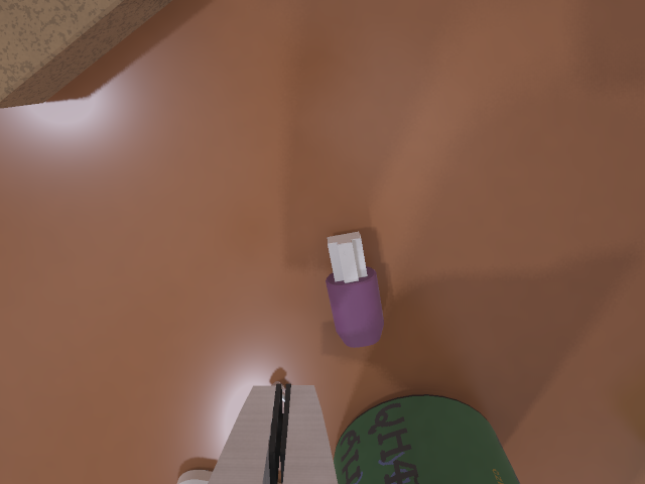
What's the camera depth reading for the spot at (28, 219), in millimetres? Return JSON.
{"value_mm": 152}
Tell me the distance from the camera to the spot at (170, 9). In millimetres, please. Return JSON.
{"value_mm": 128}
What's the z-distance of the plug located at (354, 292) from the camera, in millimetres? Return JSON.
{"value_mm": 149}
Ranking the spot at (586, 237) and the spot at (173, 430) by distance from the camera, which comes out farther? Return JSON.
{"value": "spot at (173, 430)"}
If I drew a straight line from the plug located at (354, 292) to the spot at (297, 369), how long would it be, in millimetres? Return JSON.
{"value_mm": 51}
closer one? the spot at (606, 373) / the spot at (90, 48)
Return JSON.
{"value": "spot at (90, 48)"}
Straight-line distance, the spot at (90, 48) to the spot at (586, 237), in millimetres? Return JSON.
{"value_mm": 175}
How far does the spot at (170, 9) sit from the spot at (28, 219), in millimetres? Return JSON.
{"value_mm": 89}
